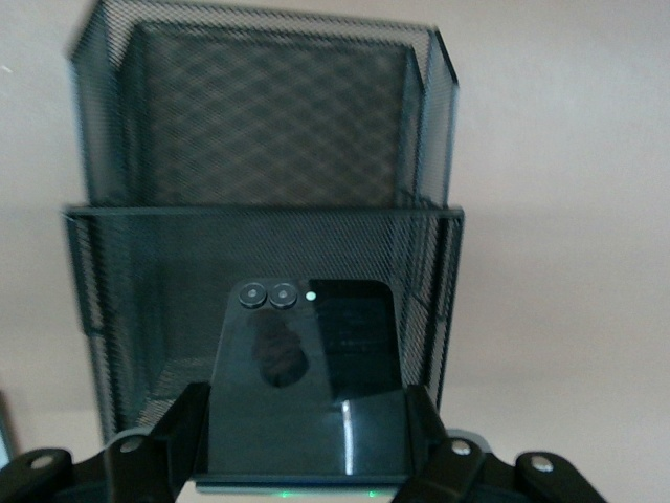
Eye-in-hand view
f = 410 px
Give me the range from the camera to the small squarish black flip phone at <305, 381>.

It's roughly 14.1 cm from the lens.

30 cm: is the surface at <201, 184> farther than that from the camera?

yes

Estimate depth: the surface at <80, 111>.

Estimated at 23.9 cm.

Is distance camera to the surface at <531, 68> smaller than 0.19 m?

no

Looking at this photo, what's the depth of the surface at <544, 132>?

Around 42.9 cm.

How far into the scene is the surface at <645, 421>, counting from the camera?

It's about 57.6 cm away.

